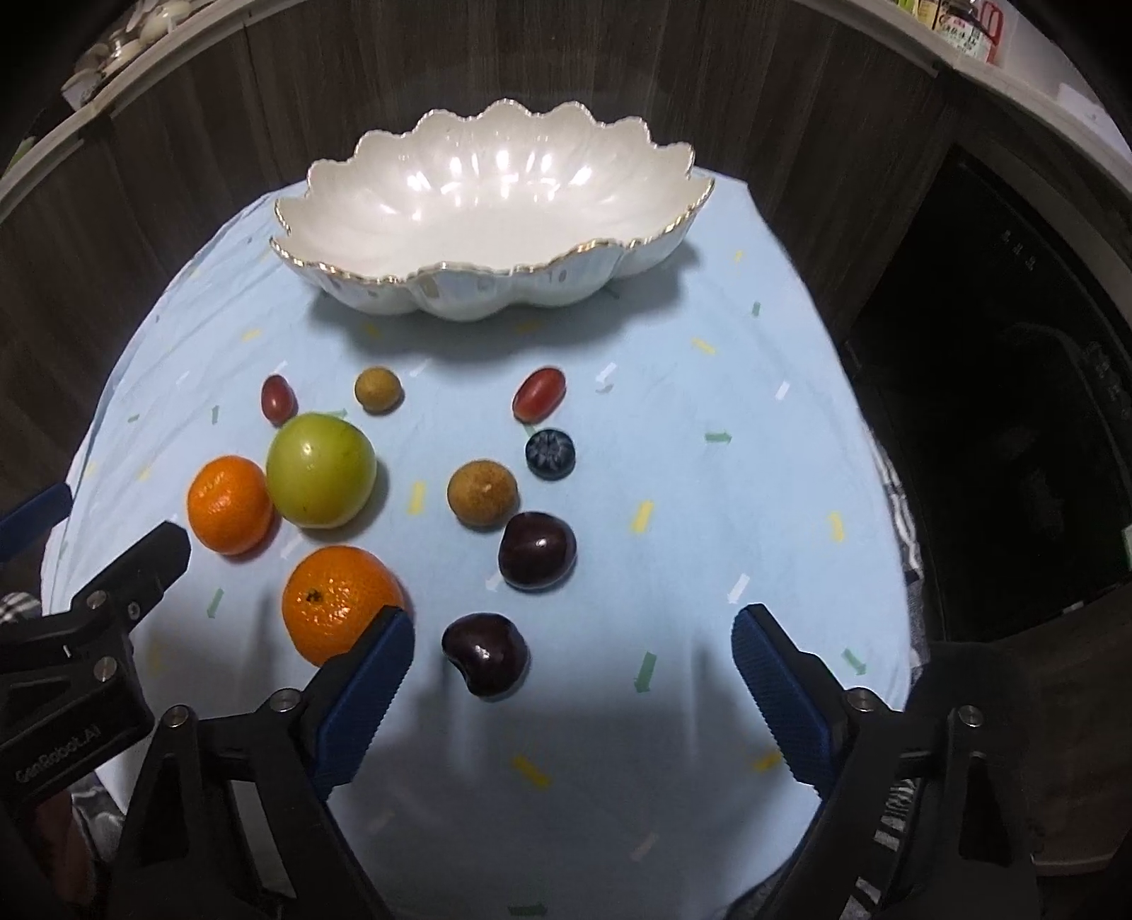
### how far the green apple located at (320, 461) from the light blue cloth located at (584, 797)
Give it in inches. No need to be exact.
6 inches.

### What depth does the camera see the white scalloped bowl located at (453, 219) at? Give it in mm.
282 millimetres.

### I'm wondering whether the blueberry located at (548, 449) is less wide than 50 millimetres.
Yes.

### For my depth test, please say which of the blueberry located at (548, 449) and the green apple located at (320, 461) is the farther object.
The blueberry.

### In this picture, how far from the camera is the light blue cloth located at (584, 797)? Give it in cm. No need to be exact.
13 centimetres.

